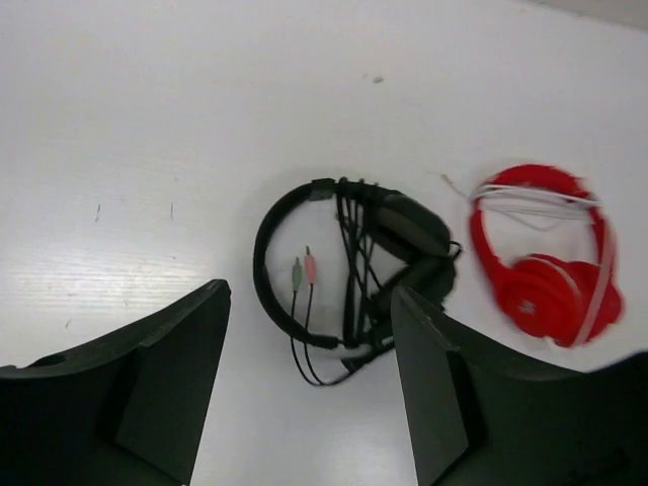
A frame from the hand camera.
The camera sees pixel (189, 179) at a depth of 38 cm.
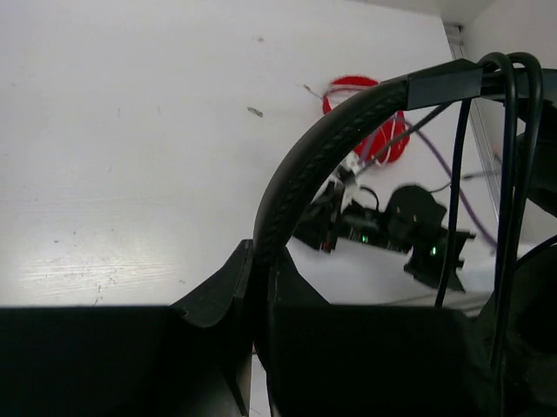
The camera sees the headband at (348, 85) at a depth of 70 cm.
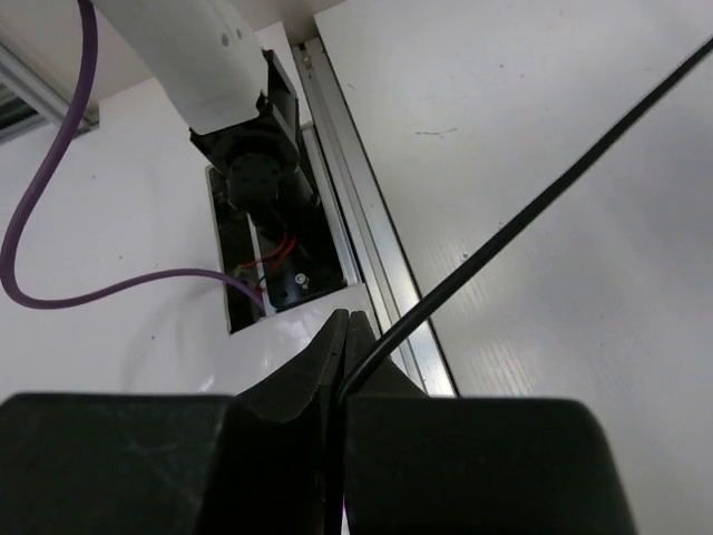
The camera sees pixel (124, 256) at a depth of 46 cm.
